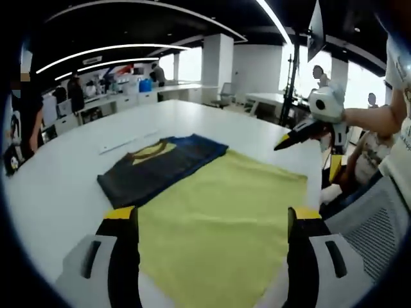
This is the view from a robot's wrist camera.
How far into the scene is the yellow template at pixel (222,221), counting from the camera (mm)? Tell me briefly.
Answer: About 208 millimeters from the camera.
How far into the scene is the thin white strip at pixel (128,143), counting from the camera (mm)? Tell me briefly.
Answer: About 422 millimeters from the camera.
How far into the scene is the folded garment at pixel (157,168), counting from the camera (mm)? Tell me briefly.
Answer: About 307 millimeters from the camera.
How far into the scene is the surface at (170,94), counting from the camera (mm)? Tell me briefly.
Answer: About 2805 millimeters from the camera.
